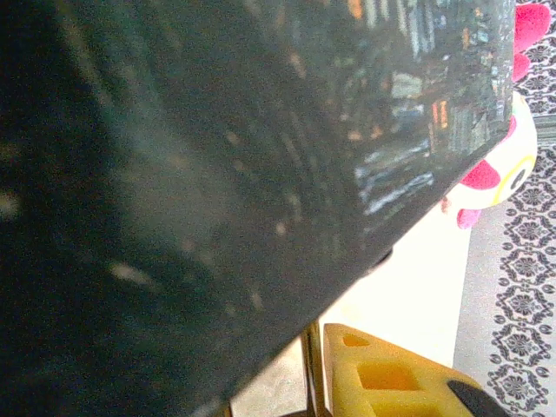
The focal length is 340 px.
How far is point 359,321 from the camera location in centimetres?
23.5

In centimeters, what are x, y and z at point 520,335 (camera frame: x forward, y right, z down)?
(50.4, 37.1, 18.5)

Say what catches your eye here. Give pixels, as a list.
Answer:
- dark tin (217, 174)
- padlock (313, 369)

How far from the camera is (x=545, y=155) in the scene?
0.575m

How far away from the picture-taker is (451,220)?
1.378ft

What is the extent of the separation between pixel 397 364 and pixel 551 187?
0.654m

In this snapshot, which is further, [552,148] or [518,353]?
[552,148]

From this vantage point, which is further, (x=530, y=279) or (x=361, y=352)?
(x=530, y=279)

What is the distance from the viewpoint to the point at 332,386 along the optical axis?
61 millimetres

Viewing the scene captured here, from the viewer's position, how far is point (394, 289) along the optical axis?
0.285 m

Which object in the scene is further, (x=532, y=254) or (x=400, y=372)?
(x=532, y=254)

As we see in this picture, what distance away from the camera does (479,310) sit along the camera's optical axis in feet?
1.786

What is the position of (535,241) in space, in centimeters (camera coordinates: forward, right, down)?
(53.7, 41.8, 4.7)

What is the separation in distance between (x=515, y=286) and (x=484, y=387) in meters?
0.161

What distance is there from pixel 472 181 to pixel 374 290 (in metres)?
0.138

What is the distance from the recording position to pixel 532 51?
46.7 centimetres

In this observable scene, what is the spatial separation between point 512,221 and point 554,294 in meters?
0.126

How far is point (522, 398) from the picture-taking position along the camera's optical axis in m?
0.477
